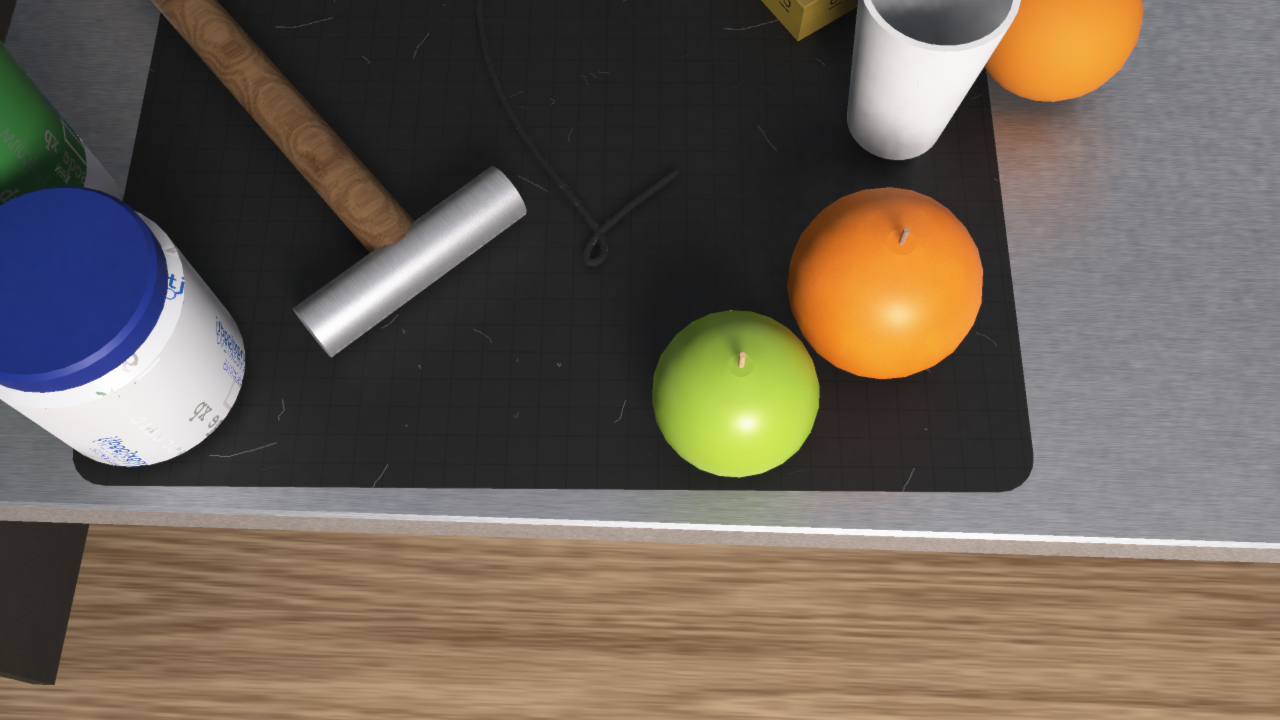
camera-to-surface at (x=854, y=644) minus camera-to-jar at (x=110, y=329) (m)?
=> The surface at (x=854, y=644) sits 0.686 metres further back.
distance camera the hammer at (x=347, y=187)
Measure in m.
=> Roughly 0.528 metres.
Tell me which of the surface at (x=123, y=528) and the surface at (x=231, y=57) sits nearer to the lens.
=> Closer: the surface at (x=231, y=57)
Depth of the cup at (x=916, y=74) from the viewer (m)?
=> The cup at (x=916, y=74) sits about 0.487 metres away.
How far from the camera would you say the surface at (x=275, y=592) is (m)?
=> That's 1.128 metres.
